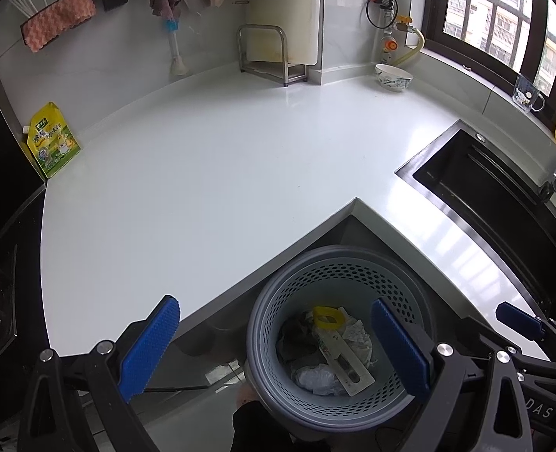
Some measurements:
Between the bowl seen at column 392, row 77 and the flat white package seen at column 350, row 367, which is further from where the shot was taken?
the bowl

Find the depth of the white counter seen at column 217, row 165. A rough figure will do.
36 centimeters

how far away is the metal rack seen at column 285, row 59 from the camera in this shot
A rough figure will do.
48 centimeters

